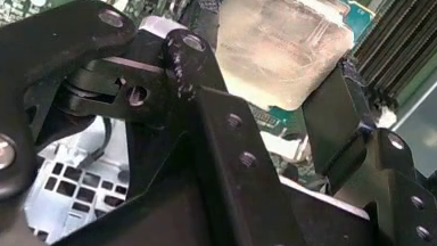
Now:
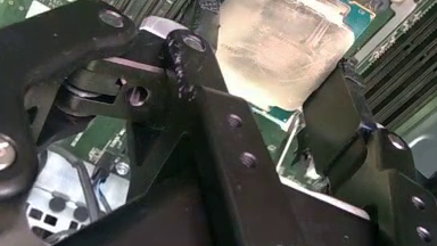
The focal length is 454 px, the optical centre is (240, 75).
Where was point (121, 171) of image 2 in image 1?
hidden
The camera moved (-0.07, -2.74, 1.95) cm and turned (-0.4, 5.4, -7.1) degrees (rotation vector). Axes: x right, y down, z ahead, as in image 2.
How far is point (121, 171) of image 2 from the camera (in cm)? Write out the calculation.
Match in image 1: hidden, so can't triangulate
Depth by eye ≈ 25.7 cm
